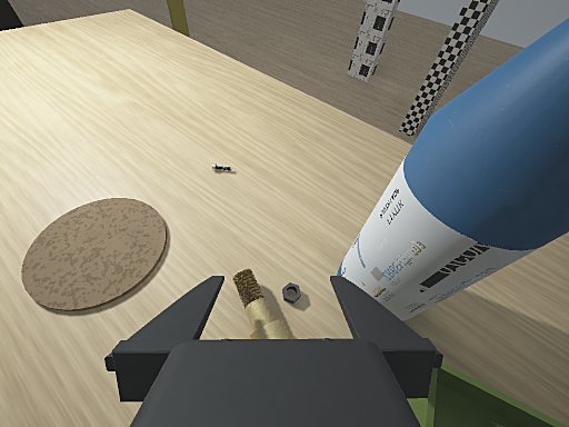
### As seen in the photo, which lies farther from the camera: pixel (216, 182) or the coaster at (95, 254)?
Pixel (216, 182).

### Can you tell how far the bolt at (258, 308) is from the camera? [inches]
6.5 inches.

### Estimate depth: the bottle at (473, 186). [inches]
3.2 inches.

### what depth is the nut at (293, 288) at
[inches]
7.6 inches.

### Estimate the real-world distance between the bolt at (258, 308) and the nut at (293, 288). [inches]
1.5 inches.

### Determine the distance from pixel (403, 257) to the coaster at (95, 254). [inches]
8.7 inches.

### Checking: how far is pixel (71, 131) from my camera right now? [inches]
11.3 inches.

